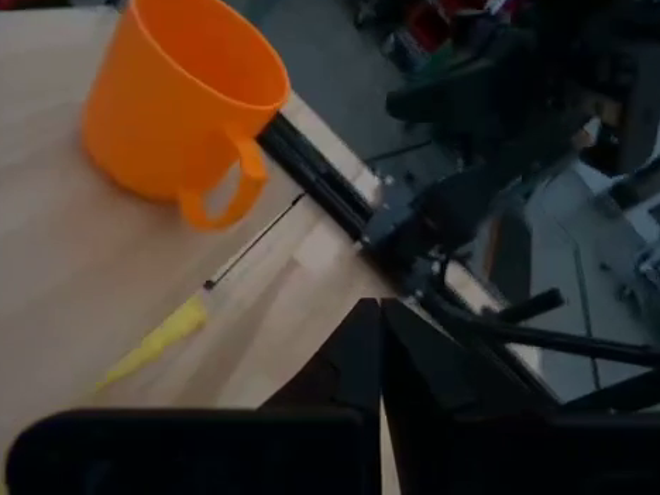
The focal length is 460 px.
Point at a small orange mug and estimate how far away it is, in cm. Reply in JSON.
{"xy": [192, 88], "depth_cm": 19.8}
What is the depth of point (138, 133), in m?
0.221
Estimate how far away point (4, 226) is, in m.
0.199
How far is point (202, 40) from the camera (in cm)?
25.2
